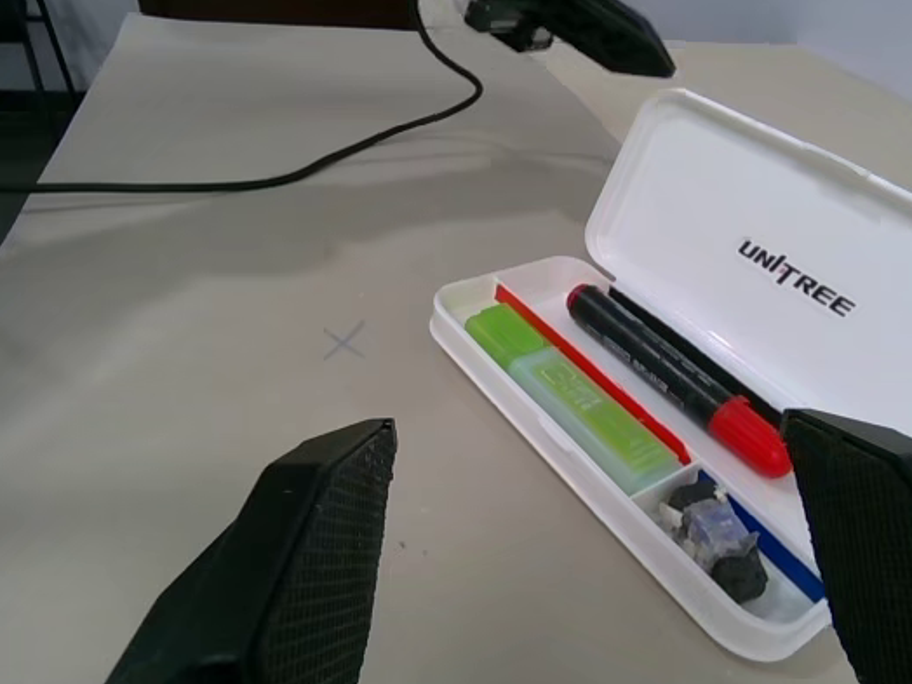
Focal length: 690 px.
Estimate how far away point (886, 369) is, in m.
0.253
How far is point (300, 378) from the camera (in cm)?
27.7
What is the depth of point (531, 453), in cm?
26.9
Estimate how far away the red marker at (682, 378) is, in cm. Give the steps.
True size ~ 1.7 cm
Edge pixels: (666, 398), (693, 366)
Size in pixels = sqrt((693 - 666)**2 + (398 - 366)**2) = 42 px
Depth = focal length * true size / size in pixels = 690 * 1.7 / 42 = 27.9 cm
